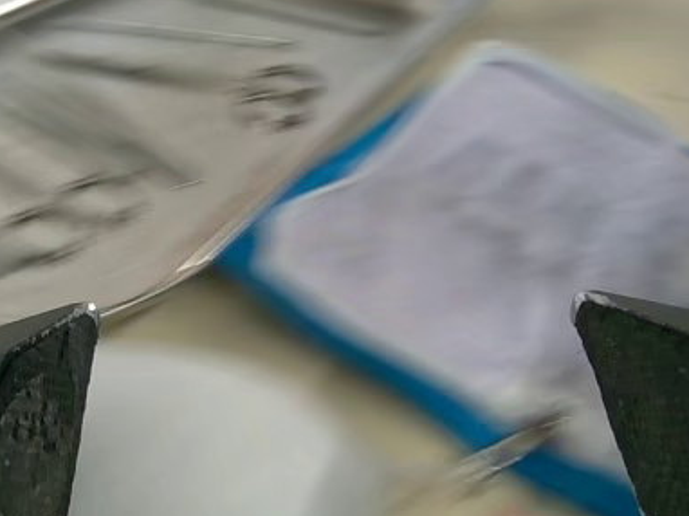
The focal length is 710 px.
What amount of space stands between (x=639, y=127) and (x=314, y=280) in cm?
15.1

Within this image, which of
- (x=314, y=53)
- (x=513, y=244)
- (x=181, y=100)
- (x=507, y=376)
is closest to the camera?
(x=507, y=376)

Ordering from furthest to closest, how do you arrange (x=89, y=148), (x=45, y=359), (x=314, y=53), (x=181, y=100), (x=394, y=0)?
(x=394, y=0)
(x=314, y=53)
(x=181, y=100)
(x=89, y=148)
(x=45, y=359)

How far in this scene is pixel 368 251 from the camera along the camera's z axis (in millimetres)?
199

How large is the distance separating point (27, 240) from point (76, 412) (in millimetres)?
130

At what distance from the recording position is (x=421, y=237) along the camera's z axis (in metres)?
0.208

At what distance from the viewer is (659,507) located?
0.085m

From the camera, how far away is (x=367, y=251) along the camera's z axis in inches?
7.84

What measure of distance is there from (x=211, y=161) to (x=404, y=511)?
0.471 feet

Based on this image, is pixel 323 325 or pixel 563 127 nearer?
pixel 323 325

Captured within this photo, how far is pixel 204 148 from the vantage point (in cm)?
25.1

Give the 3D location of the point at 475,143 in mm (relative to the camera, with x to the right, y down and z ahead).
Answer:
(45, -40, 250)

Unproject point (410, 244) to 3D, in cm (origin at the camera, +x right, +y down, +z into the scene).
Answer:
(1.8, -0.4, 20.4)

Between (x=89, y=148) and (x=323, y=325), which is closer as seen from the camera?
(x=323, y=325)

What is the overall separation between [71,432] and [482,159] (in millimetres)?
185

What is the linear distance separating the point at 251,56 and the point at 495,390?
8.17 inches

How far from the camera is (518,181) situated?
0.236 m

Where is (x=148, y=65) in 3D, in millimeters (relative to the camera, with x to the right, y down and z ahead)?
(-86, -85, 302)

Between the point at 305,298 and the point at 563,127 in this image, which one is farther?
the point at 563,127

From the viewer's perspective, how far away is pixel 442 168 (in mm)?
237

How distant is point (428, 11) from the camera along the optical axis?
1.171ft

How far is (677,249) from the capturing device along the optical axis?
0.215 meters

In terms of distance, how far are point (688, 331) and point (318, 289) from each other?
0.112 metres
